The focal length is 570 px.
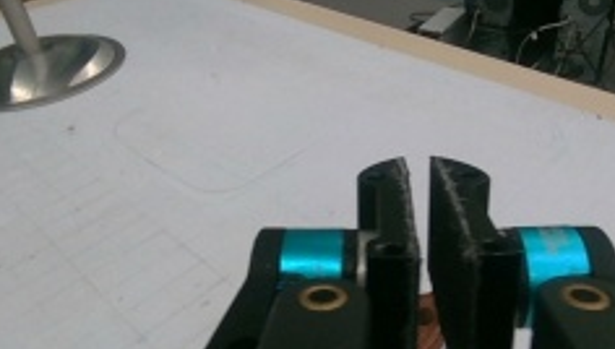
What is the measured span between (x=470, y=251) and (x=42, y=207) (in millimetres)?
339

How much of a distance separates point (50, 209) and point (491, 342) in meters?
0.335

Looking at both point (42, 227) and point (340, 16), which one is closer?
point (42, 227)

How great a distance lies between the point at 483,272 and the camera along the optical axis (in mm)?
70

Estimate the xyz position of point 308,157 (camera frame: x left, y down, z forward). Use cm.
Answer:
(-0.2, -1.1, 37.1)

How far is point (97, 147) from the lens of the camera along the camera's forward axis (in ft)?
1.343

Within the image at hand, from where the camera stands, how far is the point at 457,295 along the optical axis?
0.078 m

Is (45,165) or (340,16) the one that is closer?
(45,165)

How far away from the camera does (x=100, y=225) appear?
0.338 metres

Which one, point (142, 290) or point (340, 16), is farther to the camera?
point (340, 16)

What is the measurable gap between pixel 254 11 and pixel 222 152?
266mm

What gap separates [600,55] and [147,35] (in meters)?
1.457

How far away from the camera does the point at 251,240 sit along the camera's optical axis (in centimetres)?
31.2

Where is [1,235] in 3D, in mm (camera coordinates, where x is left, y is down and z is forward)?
(174, 35, 340)

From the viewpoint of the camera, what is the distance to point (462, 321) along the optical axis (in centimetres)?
7.5

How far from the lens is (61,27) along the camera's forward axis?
618 mm

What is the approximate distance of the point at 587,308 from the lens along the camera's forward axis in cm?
6.0

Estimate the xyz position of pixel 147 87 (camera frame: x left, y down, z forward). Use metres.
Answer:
(0.131, -0.072, 0.482)

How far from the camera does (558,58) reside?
1656 millimetres

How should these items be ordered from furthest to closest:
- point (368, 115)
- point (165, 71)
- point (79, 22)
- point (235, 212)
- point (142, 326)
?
point (79, 22), point (165, 71), point (368, 115), point (235, 212), point (142, 326)

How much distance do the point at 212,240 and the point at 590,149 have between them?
0.238 meters

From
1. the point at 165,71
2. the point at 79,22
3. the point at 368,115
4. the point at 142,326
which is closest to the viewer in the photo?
the point at 142,326

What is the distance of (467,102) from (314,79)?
0.126 meters
